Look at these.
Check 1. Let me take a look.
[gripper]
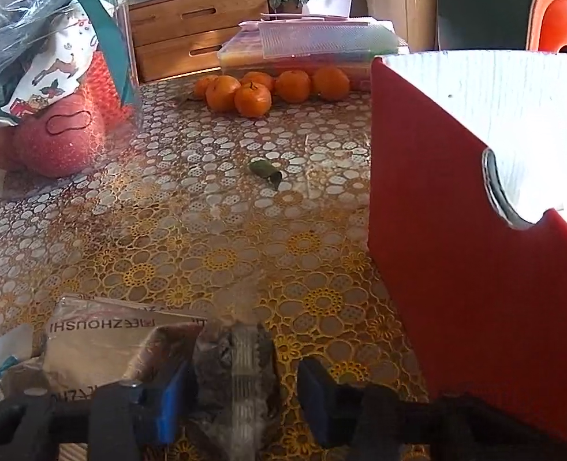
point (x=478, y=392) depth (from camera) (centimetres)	12.5
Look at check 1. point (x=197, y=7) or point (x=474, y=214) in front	point (x=474, y=214)
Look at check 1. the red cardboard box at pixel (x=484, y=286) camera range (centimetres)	11.9
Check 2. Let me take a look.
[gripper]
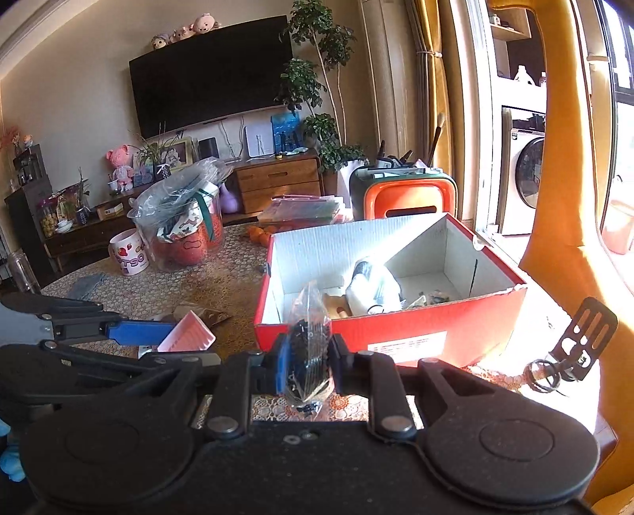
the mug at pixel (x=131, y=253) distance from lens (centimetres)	61.9
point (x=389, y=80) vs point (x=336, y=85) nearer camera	point (x=389, y=80)
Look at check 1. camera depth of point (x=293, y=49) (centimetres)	40.9
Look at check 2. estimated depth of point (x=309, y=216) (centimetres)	66.8
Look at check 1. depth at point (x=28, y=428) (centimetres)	6.5
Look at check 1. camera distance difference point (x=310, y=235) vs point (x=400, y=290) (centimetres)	6.1
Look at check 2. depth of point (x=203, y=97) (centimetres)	169.7
